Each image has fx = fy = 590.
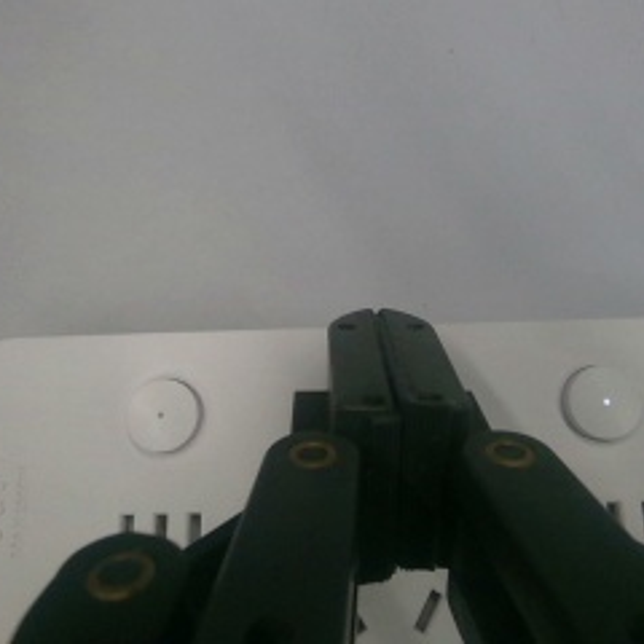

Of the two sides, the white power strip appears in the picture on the left.
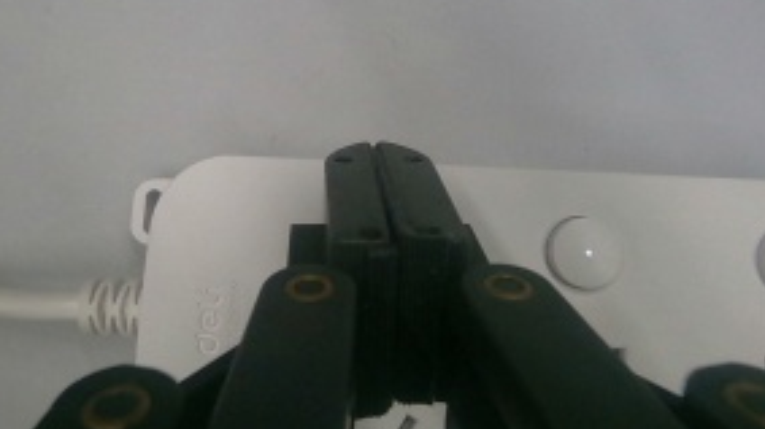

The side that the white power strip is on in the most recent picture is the right.
